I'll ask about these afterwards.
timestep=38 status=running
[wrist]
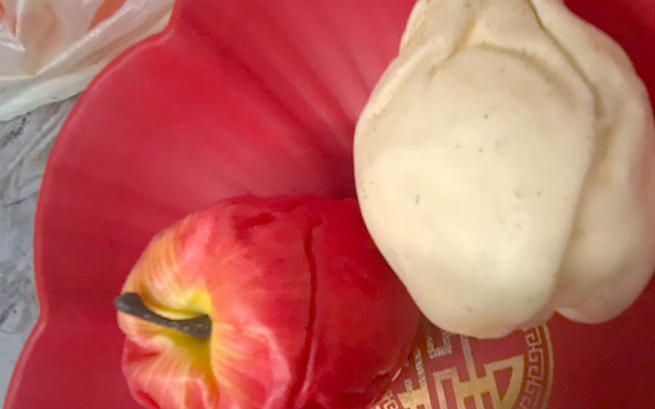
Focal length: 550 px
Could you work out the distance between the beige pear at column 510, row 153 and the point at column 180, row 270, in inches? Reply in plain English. Measured in 3D, the distance from the beige pear at column 510, row 153 to the point at column 180, row 270 is 3 inches.
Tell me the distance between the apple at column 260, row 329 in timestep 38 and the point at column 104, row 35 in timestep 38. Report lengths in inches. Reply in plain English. The straight-line distance between the apple at column 260, row 329 in timestep 38 and the point at column 104, row 35 in timestep 38 is 6 inches.
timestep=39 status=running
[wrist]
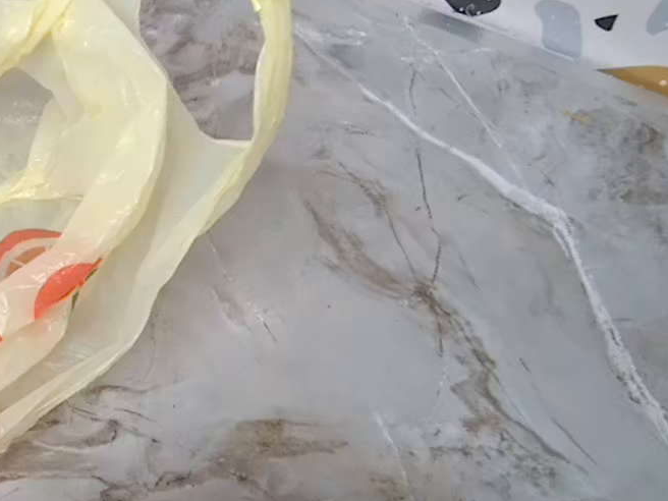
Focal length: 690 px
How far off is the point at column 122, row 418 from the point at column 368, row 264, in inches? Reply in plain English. Straight-line distance, the point at column 368, row 264 to the point at column 122, row 418: 7 inches.
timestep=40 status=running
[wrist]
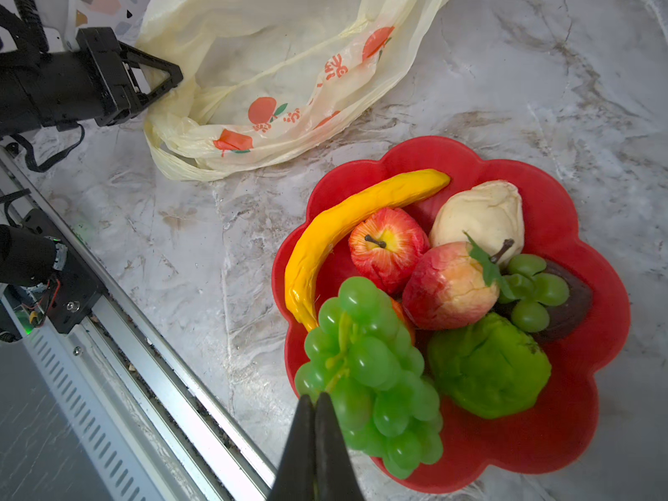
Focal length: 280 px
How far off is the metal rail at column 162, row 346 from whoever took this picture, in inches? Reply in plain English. Relative to the camera, the metal rail at column 162, row 346 sits at a depth of 12 inches.
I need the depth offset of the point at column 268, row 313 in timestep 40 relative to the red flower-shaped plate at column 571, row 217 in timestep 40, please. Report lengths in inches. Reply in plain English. The difference in camera distance, the point at column 268, row 313 in timestep 40 minus the red flower-shaped plate at column 571, row 217 in timestep 40, is 3 inches.
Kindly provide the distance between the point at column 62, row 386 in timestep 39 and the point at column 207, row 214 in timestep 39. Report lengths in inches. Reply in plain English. The 3D distance between the point at column 62, row 386 in timestep 39 and the point at column 207, row 214 in timestep 39 comes to 4 inches.
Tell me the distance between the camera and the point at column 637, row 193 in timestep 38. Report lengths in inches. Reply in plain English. The depth of the point at column 637, row 193 in timestep 38 is 4 inches.
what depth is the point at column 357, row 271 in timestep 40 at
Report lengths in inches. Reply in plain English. Looking through the camera, the point at column 357, row 271 in timestep 40 is about 11 inches away.
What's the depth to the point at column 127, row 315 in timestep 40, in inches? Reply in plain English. As far as I can tell, the point at column 127, row 315 in timestep 40 is 13 inches from the camera.
